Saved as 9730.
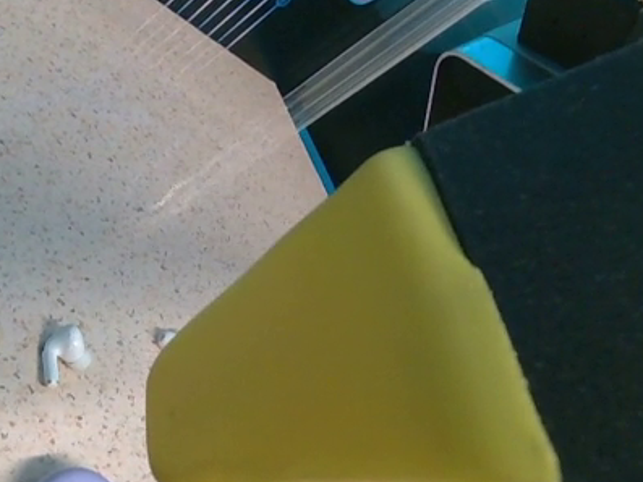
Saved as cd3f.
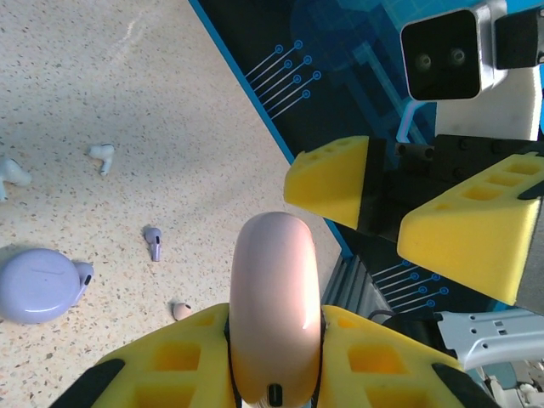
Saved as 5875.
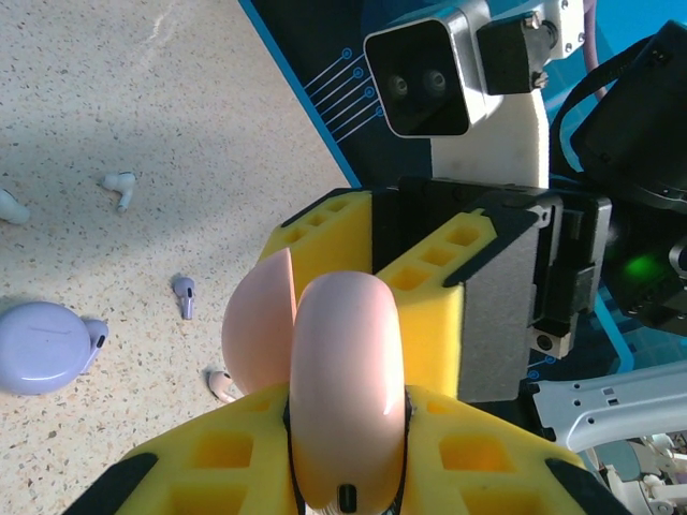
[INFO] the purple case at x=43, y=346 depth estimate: 213 mm
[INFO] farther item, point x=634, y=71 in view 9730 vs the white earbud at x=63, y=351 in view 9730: the white earbud at x=63, y=351 in view 9730
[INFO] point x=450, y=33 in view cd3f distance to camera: 154 mm
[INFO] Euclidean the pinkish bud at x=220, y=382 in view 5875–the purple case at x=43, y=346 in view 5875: 122 mm
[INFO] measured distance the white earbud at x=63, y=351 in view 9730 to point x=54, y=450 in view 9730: 46 mm
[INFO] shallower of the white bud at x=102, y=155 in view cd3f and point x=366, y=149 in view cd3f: point x=366, y=149 in view cd3f
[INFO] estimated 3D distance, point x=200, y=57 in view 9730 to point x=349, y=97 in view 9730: 276 mm
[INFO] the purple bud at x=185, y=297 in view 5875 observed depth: 313 mm
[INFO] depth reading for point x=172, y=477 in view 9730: 59 mm
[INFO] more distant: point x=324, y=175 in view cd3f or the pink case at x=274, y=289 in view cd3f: point x=324, y=175 in view cd3f
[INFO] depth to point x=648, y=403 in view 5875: 371 mm
